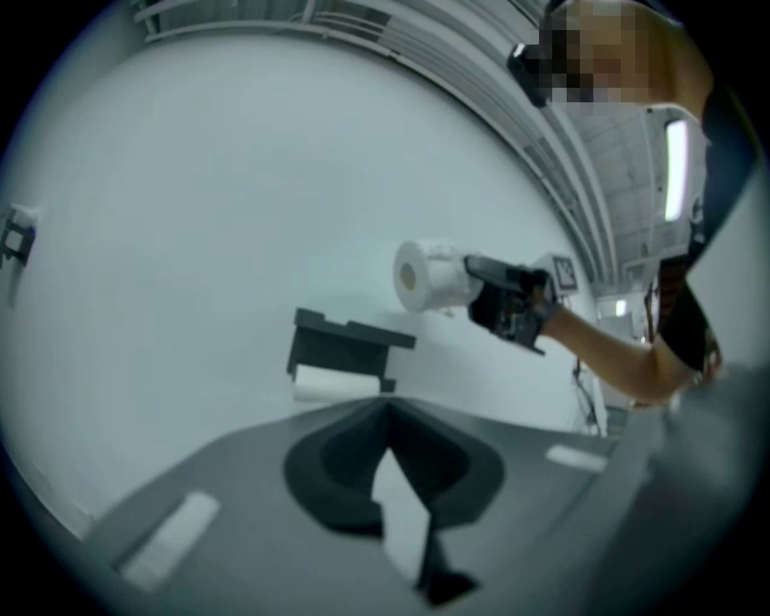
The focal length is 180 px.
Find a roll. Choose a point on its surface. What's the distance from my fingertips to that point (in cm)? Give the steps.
Where the fingertips would meet: at (399, 390), depth ≈ 11.0 cm
Roll: at (431, 279), depth ≈ 21.8 cm
Ahead = object depth − fingertip depth = 21.8 − 11.0 = 10.8 cm
Right of the fingertips ≈ 4.6 cm
Down from the fingertips ≈ -8.8 cm
Distance = √(ahead² + right² + down²) = √(10.8² + 4.6² + (-8.8)²) = 14.7 cm
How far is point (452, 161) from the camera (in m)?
0.551
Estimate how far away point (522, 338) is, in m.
0.219
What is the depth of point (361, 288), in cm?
33.4
